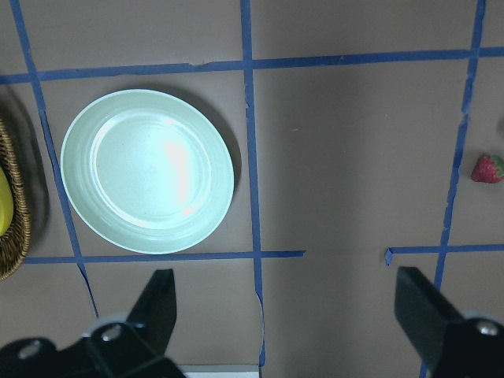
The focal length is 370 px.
### How wide does the plate near (147, 168) measure? No need to be exact.
0.19 metres

### Estimate how far from the lens the basket near (14, 242) is. No need to be exact.
0.46 metres

